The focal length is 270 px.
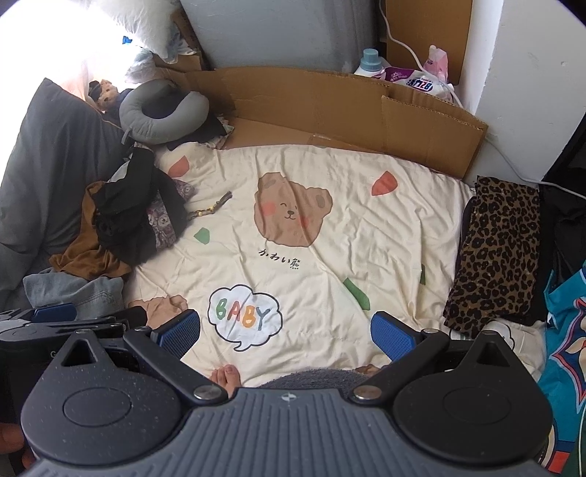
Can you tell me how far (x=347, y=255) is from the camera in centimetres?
56.8

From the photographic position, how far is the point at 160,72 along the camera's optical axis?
69.4 cm

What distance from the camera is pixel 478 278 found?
45.0 cm

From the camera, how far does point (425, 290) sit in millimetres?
501

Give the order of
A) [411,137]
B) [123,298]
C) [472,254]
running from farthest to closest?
[123,298], [411,137], [472,254]

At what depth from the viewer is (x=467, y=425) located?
3.9 centimetres

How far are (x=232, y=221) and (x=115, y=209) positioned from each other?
1.042 feet

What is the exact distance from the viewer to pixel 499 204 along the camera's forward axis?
0.46 m

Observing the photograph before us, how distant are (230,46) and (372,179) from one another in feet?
1.76

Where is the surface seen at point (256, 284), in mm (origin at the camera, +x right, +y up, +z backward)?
(-70, -75, -585)

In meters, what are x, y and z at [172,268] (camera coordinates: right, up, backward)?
(-0.296, -0.046, -0.647)

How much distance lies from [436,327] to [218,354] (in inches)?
17.80

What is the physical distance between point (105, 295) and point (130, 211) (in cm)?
22.5

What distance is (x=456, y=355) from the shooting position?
0.247 ft

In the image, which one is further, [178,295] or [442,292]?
[178,295]

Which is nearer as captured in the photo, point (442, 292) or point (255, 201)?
point (442, 292)

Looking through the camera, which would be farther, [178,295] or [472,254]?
[178,295]

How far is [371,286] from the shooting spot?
53.4 cm

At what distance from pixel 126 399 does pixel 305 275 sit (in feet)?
1.74

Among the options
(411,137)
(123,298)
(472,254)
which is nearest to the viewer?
(472,254)

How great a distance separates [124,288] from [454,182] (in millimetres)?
903

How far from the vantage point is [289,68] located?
0.56m

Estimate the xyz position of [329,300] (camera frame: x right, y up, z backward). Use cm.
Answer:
(8.1, -10.2, -53.9)
